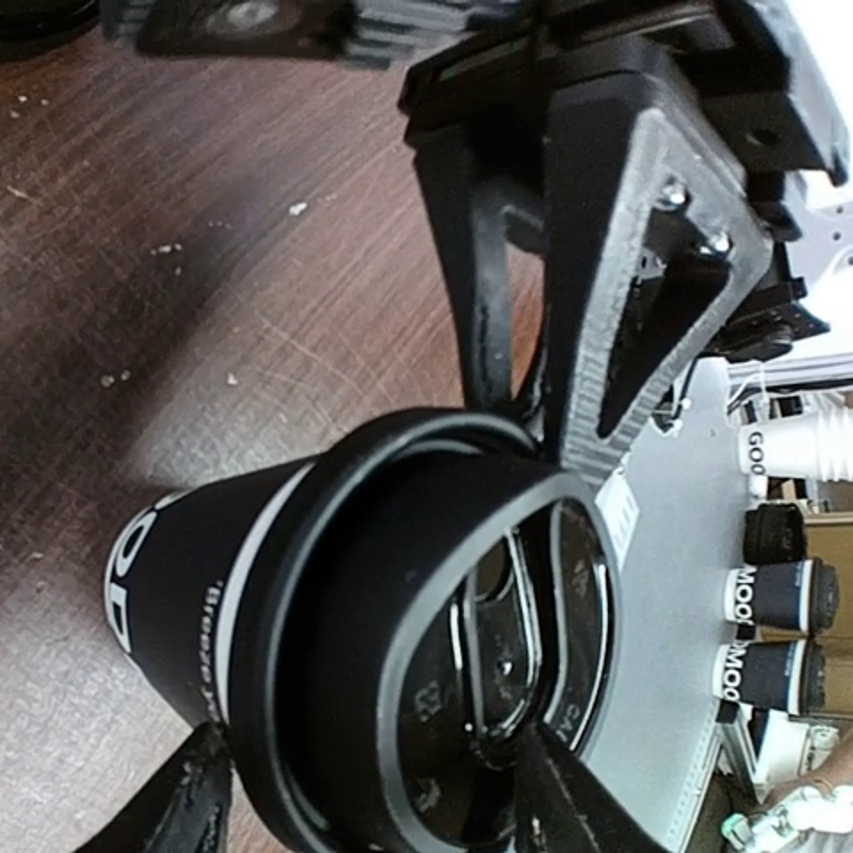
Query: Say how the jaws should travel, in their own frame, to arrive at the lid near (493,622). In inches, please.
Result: You'd move 0.8 inches right, 0.7 inches up and 0.6 inches forward.
